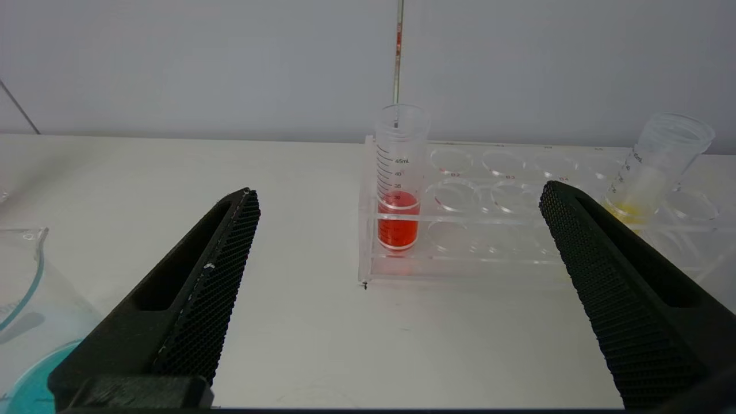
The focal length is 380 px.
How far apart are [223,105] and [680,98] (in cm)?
45.6

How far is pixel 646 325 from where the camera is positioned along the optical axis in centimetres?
7.5

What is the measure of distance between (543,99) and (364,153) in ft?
0.608

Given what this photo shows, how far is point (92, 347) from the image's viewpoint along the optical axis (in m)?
0.068

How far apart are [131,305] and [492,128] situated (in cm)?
37.6

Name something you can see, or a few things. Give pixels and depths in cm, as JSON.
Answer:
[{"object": "tilted tube", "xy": [650, 173], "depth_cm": 21.3}]

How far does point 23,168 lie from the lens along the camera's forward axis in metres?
0.368

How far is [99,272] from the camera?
0.910 feet

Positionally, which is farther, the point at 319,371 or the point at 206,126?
the point at 206,126

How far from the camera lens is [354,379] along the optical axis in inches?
8.81

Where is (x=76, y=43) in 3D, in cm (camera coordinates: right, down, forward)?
(-27.2, -15.6, 34.3)

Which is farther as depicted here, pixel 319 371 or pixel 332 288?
pixel 332 288

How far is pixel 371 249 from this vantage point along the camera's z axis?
0.275m

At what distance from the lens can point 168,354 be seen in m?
0.069

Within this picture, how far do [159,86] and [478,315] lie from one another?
1.196 feet

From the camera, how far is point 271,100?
379 millimetres

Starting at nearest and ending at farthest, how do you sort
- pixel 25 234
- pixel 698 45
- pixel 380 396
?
pixel 25 234
pixel 380 396
pixel 698 45

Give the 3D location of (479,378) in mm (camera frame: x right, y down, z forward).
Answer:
(65, 100, 224)
